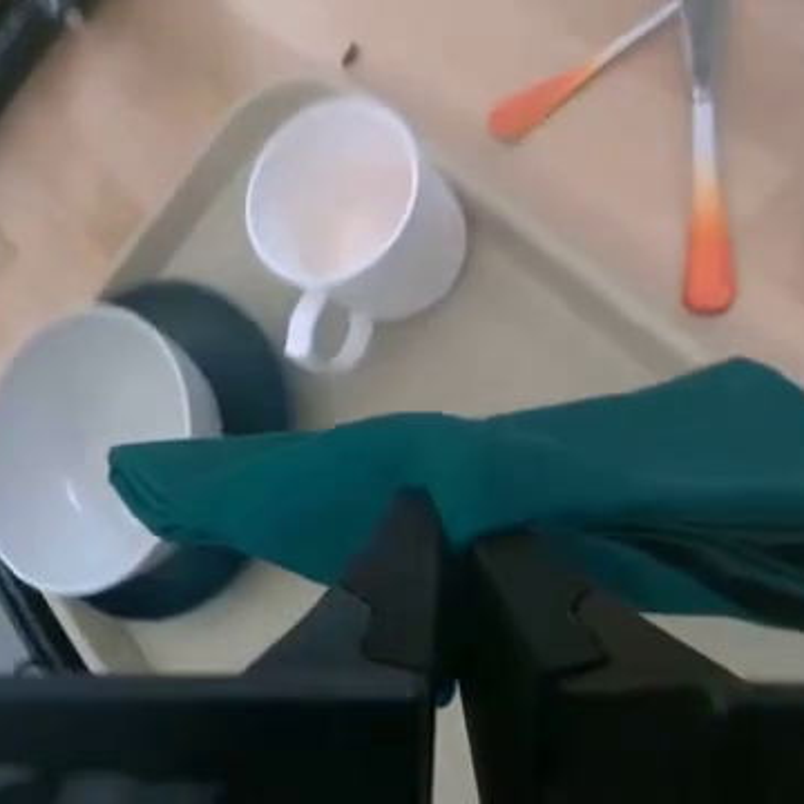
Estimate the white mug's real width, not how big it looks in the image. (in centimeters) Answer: 8.3cm
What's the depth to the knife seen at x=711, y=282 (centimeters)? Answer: 33.0cm
